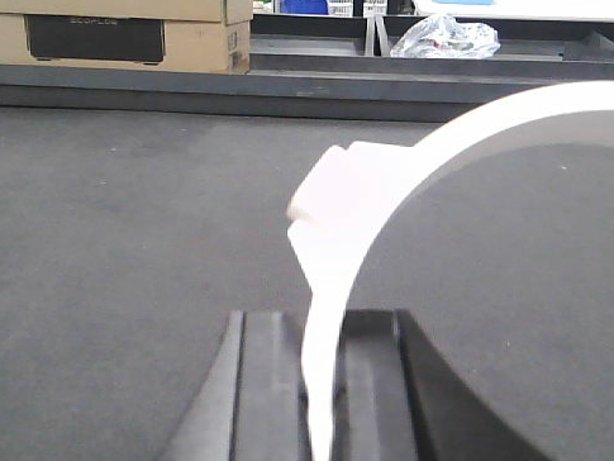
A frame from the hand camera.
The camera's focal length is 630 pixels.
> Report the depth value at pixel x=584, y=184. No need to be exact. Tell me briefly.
Somewhere near 0.88 m.
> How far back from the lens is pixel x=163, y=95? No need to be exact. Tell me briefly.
That's 1.11 m.
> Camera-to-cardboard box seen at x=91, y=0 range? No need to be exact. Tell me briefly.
Estimated at 1.06 m.
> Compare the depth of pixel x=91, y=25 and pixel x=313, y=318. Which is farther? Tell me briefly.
It would be pixel x=91, y=25.
